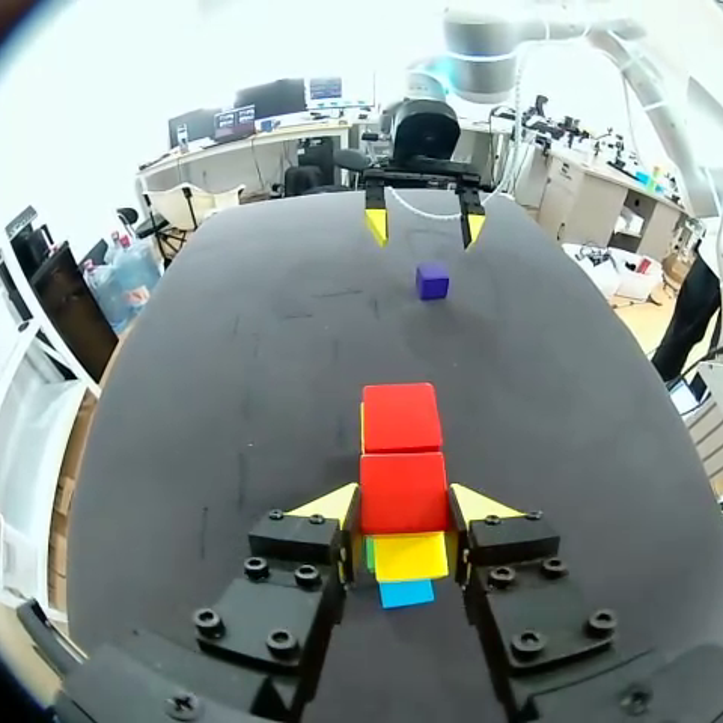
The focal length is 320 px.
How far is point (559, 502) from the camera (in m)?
0.217
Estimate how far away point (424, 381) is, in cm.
28.8
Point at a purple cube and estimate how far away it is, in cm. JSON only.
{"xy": [430, 274], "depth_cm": 34.2}
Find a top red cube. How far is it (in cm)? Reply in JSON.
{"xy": [399, 413], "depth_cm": 12.6}
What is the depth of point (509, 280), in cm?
40.4
